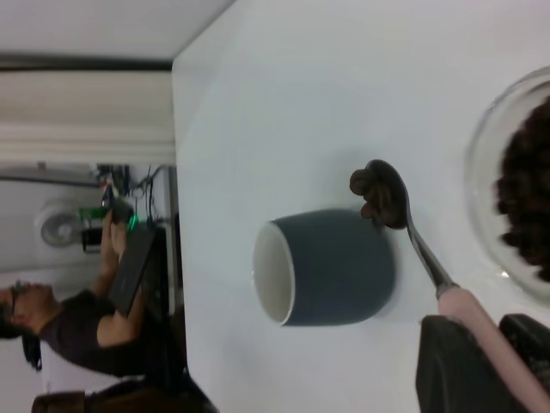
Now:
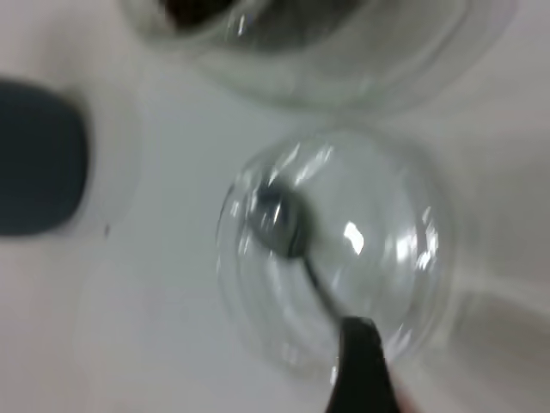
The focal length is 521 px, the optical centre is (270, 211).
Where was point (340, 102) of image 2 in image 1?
out of view
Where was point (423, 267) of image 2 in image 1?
out of view
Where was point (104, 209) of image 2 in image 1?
[413, 302]
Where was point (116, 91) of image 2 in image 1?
[414, 209]
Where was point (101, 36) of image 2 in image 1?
[394, 162]
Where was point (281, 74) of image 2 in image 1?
out of view
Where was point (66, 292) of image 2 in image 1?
[385, 361]
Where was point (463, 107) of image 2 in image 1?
out of view
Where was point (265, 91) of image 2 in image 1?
out of view
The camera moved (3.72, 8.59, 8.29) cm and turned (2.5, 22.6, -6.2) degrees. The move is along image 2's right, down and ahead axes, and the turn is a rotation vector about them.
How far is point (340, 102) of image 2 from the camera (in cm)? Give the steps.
In image 1: out of view, so can't triangulate
Depth ≈ 19.4 cm
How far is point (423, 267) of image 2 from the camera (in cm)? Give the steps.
In image 1: out of view, so can't triangulate
Depth ≈ 17.0 cm
